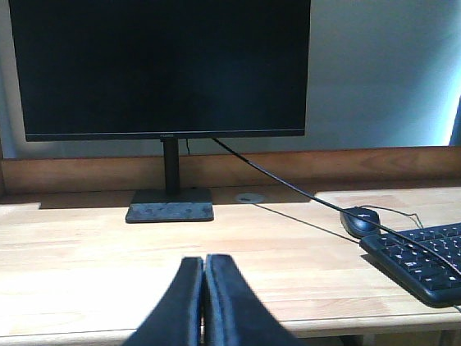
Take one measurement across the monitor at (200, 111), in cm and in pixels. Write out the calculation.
Actual size ≈ 55.7 cm
Edge pixels: (22, 111), (305, 111)
Size in pixels = 305 − 22 = 283 px
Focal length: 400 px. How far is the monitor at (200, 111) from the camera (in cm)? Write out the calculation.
Depth = focal length × actual size / size in pixels = 400 × 55.7 / 283 = 78.7 cm
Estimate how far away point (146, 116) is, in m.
0.808
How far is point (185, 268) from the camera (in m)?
0.105
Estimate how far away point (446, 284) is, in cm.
53.1
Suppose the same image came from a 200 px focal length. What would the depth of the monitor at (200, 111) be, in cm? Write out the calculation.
Depth = focal length × actual size / size in pixels = 200 × 55.7 / 283 = 39.4 cm
